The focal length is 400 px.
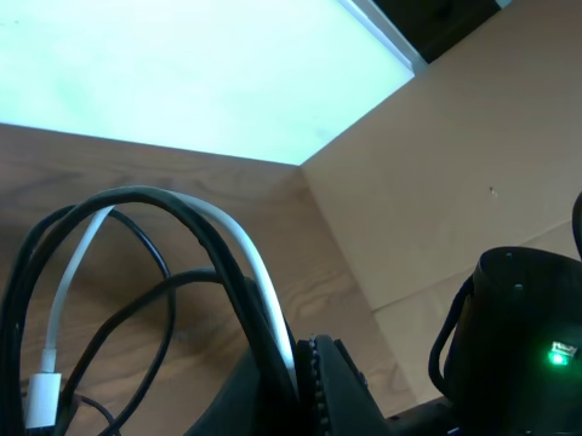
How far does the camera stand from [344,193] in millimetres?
963

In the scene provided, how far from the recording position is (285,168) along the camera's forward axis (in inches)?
38.10

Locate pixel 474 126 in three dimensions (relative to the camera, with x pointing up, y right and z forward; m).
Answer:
(0.186, 0.374, 0.797)

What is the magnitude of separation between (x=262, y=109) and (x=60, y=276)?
43.1 cm

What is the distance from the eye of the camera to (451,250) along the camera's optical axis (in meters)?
0.831

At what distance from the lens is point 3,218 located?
0.413 meters

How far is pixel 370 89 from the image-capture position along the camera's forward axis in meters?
0.825

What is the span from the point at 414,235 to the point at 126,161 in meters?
0.604

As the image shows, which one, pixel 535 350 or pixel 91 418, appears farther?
pixel 91 418

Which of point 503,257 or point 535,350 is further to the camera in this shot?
point 503,257

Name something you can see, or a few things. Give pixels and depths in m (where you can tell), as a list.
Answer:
- cardboard wall [532, 121]: 0.740 m
- white cable [264, 282]
- white plug [45, 397]

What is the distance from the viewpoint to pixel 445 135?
82.9cm

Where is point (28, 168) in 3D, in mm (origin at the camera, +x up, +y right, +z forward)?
(58, -310, 463)

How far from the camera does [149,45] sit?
46.6 cm

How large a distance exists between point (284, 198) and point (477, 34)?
519 mm

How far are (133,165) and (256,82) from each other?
0.753ft

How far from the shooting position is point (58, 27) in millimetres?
393

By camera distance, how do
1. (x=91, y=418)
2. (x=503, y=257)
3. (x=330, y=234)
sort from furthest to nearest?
1. (x=330, y=234)
2. (x=91, y=418)
3. (x=503, y=257)
